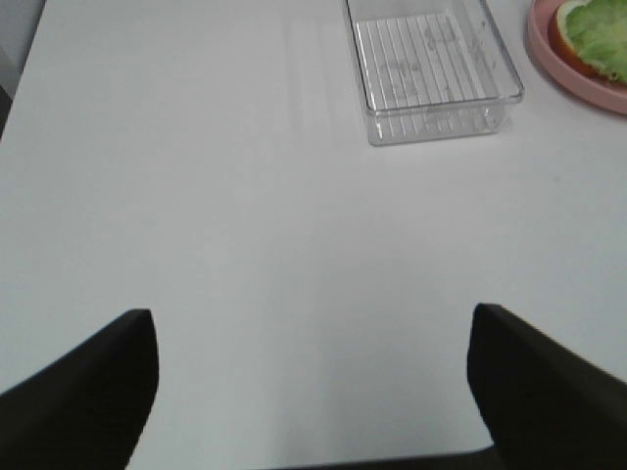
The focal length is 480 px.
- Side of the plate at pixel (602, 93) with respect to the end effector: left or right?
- Right
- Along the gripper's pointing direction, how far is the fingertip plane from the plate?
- 34.6 cm
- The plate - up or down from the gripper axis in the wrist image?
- Up
